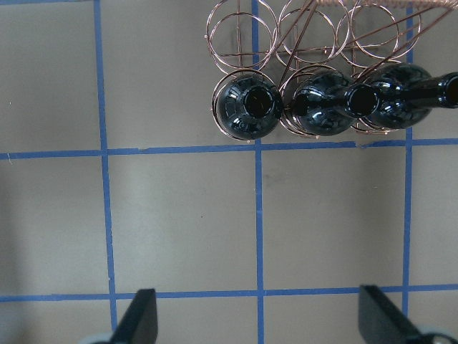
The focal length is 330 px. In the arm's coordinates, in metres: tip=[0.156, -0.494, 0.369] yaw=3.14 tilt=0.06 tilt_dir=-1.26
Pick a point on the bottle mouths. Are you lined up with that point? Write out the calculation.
Bottle mouths: pixel (247, 107)
Where the gripper would land: (243, 200)
Error right in the picture: about 0.001 m
Error up in the picture: about 0.107 m
Picture right, in the arm's axes = (cos(yaw), sin(yaw)) = (cos(3.14), sin(3.14)) = (-1.000, 0.002)
Picture up, in the arm's axes = (-sin(yaw), cos(yaw)) = (-0.002, -1.000)
Move = error right * picture right + error up * picture up = 0.001 * (-1.000, 0.002) + 0.107 * (-0.002, -1.000) = (-0.001, -0.107) m
New position = tip + move = (0.156, -0.494) + (-0.001, -0.107) = (0.155, -0.601) m
Distance to move = sqrt((-0.001)^2 + (-0.107)^2) = 0.107 m
Lined up (within 0.02 m)? 0.107 >= 0.02, so no
